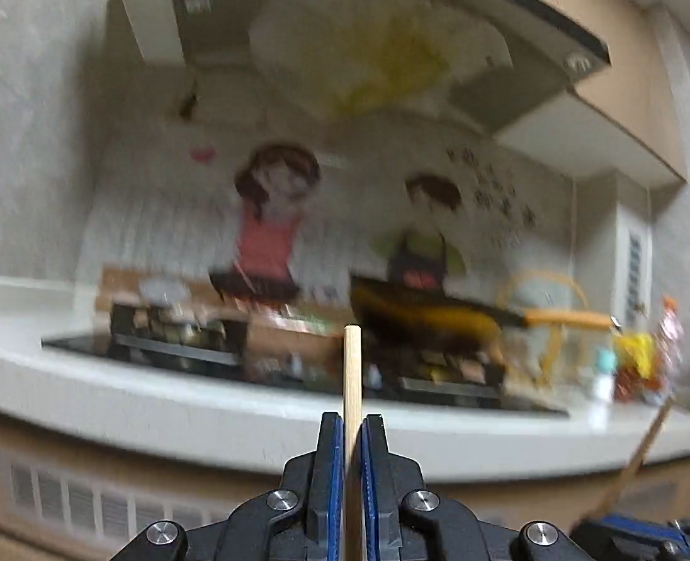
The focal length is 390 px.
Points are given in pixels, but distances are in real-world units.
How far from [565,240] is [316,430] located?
1.11 meters

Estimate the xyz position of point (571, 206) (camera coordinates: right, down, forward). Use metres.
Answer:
(0.745, -0.263, 1.111)

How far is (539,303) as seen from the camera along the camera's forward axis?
3.361 feet

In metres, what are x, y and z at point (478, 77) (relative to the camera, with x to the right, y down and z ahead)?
(0.304, -0.480, 0.777)

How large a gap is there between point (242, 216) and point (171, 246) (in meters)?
0.18

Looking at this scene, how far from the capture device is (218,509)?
295 millimetres

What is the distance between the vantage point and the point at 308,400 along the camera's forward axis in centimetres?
34.5

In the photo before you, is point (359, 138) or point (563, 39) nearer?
point (563, 39)

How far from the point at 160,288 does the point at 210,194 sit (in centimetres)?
24.6

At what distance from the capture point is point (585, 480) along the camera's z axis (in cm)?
39.6

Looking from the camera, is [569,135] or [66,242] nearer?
[66,242]

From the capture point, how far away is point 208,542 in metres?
0.06

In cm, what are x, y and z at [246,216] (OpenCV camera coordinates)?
(-22.9, -15.1, 87.8)

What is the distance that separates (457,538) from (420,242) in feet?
3.09

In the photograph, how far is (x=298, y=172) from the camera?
35.97 inches

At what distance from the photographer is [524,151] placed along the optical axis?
3.456 feet

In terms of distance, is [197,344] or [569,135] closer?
[197,344]

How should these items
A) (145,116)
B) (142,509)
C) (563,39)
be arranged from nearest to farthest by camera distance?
(142,509)
(563,39)
(145,116)

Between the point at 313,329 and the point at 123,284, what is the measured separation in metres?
0.47

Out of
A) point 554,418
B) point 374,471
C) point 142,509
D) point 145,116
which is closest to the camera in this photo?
point 374,471

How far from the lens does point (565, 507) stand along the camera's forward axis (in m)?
0.39

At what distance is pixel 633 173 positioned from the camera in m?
0.93

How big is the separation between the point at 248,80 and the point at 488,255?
31.36 inches
